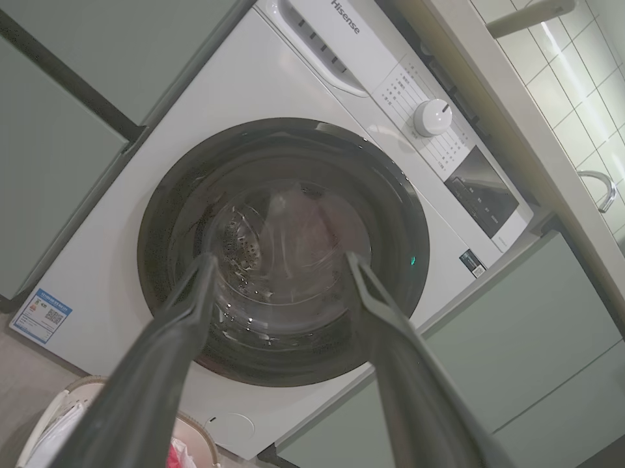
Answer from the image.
What's the depth of the point at (103,234) in this frame? Use centimeters. Around 50.5 cm.
is the point at (464,74) closer than 82 cm to the camera
True or false? true
From this vantage point, how far off is the point at (331,383)? Use centimeters. I'd say 67.7 cm.
Between the point at (127,198) and the point at (224,22), which is at greater depth? It's the point at (127,198).
Q: distance between the point at (103,234) and the point at (224,22)? Use centimeters. I'd say 38.0 cm.
